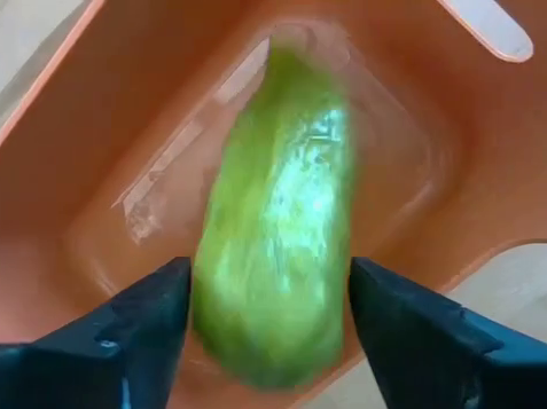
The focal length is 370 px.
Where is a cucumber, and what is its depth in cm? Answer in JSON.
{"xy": [271, 262], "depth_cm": 8.9}
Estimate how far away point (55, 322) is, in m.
0.188
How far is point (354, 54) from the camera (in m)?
0.173
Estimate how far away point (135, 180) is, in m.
0.200
